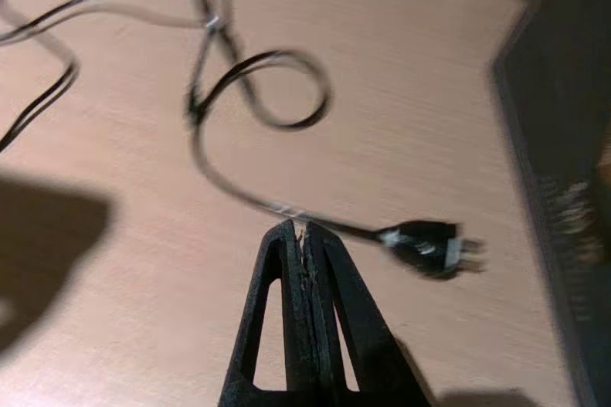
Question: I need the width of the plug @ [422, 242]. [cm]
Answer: 3.3 cm

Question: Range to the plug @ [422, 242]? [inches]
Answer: 11.7 in

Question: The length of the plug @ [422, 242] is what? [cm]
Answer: 6.0 cm

